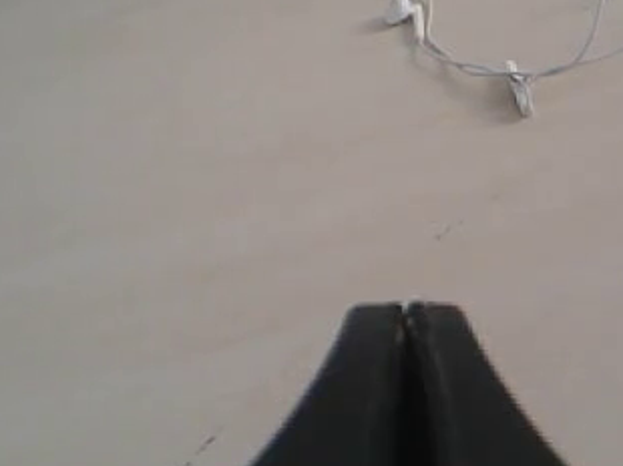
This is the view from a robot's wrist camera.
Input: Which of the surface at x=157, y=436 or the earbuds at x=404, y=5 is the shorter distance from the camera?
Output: the surface at x=157, y=436
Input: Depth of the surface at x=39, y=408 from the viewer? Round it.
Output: about 15 in
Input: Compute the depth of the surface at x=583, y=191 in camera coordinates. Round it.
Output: about 14 in
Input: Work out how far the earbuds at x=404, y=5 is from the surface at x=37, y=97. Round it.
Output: about 8 in
